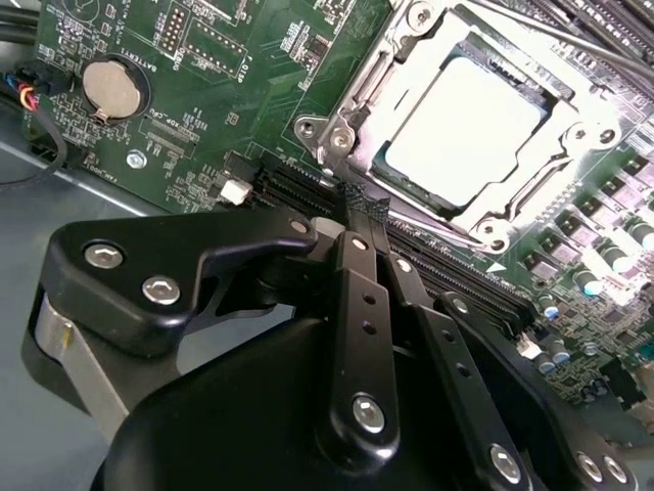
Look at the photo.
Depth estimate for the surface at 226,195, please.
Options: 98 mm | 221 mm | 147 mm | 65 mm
147 mm
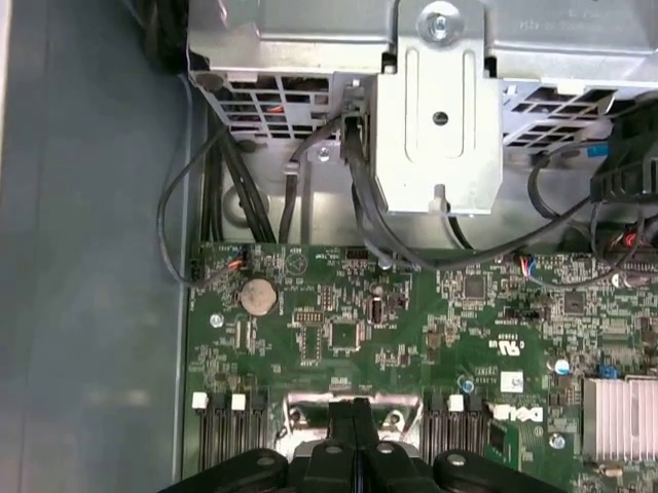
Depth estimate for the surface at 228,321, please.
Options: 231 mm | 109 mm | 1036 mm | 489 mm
231 mm
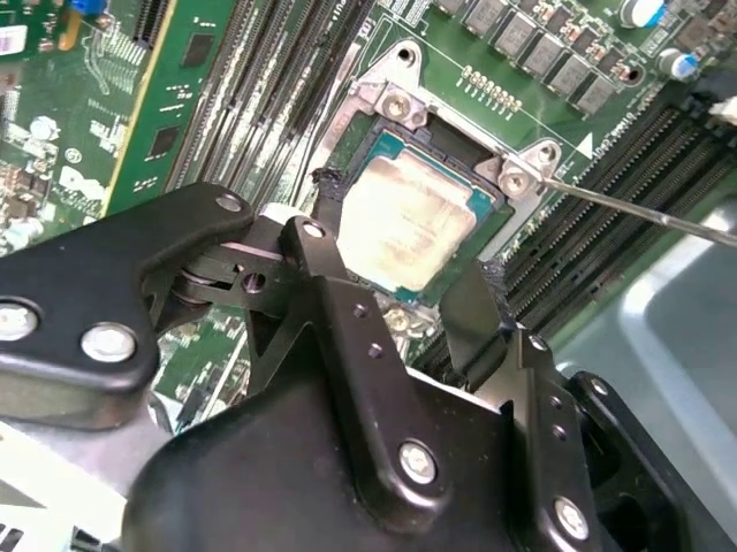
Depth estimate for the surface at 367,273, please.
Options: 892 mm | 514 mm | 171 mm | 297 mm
171 mm
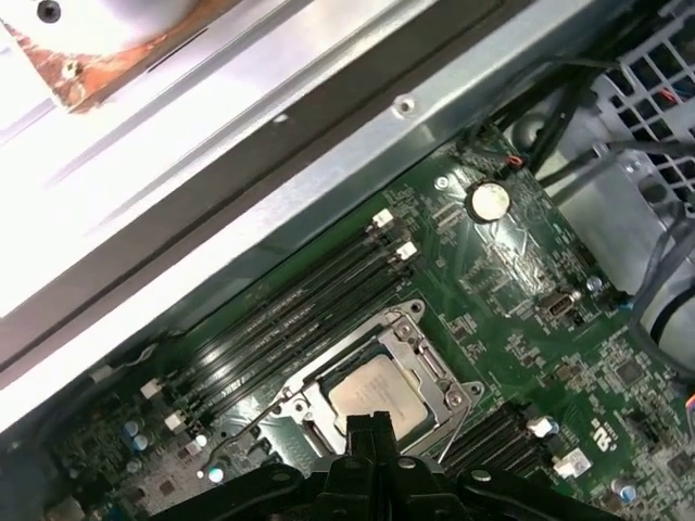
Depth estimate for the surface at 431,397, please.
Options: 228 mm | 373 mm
228 mm
